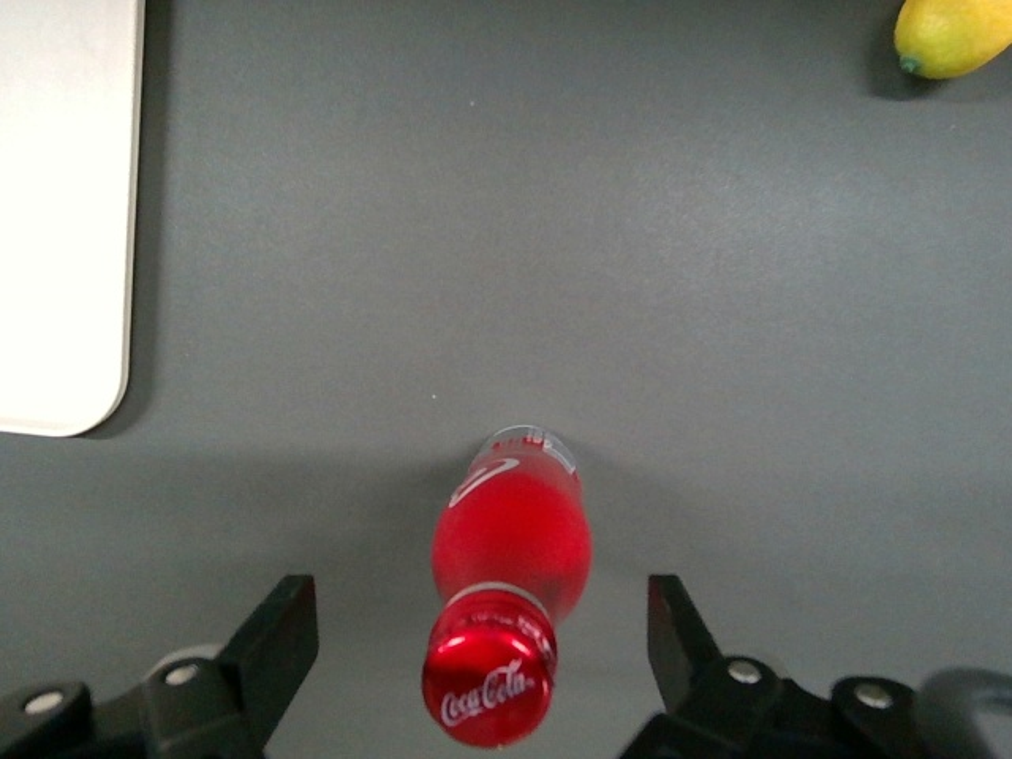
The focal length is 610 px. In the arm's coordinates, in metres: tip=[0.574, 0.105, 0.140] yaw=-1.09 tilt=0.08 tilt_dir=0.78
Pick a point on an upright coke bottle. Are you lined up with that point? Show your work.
Upright coke bottle: pixel (509, 546)
Going straight down, the gripper lands at: (474, 589)
Offset right in the picture: about 0.008 m
Offset up in the picture: about 0.007 m
Picture right, in the arm's axes = (cos(yaw), sin(yaw)) = (cos(-1.09), sin(-1.09)) = (0.462, -0.887)
Picture up, in the arm's axes = (-sin(yaw), cos(yaw)) = (0.887, 0.462)
Move = offset right * picture right + offset up * picture up = 0.008 * (0.462, -0.887) + 0.007 * (0.887, 0.462) = (0.010, -0.004) m
Goal = tip + move = (0.574, 0.105) + (0.010, -0.004) = (0.584, 0.101) m
Distance to move = sqrt(0.010^2 + (-0.004)^2) = 0.011 m
Lined up (within 0.02 m)? 0.011 < 0.02, so yes
